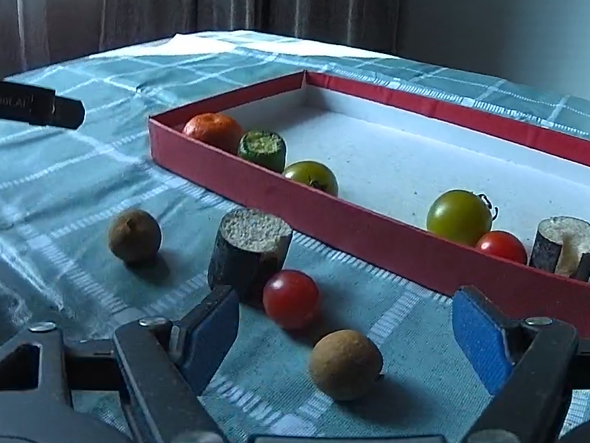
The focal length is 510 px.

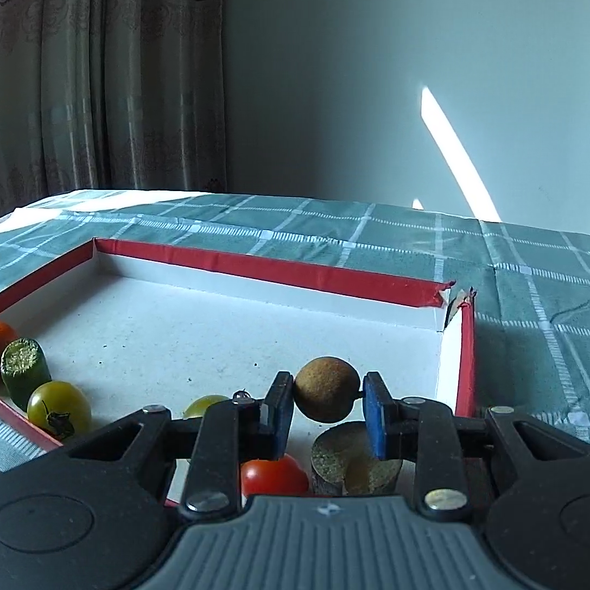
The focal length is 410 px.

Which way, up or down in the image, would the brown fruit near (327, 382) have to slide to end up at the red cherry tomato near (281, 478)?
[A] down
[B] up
A
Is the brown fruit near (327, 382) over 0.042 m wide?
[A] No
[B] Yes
A
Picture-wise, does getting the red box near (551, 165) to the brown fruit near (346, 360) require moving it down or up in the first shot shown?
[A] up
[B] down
B
